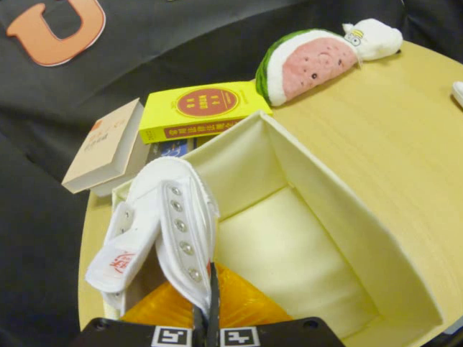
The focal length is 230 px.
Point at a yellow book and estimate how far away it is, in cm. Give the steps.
Location: (195, 111)
Edge pixels: (141, 118), (265, 102)
Size in pixels = √((265 − 141)² + (118 − 102)²) = 125 px
True size ≈ 25.9 cm
Distance = focal length × true size / size in pixels = 230 × 25.9 / 125 = 47.7 cm
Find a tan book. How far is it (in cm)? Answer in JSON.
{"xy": [108, 162], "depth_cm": 39.2}
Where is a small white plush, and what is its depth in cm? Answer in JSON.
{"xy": [374, 38], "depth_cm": 41.0}
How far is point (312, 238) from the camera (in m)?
0.263
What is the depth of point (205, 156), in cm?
24.9
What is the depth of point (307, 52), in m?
0.417
